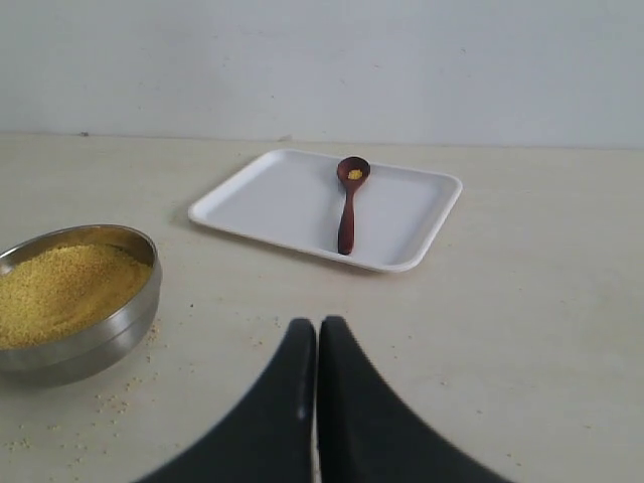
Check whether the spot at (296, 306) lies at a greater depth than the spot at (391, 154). no
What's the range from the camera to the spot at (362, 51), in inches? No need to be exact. 24
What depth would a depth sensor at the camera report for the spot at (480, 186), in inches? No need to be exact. 22
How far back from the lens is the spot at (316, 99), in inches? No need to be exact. 26
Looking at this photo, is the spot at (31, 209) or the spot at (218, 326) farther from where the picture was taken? spot at (31, 209)
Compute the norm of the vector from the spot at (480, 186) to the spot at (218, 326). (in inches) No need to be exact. 13
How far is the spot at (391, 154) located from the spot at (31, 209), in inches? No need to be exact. 17
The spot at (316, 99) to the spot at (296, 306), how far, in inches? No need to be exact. 14
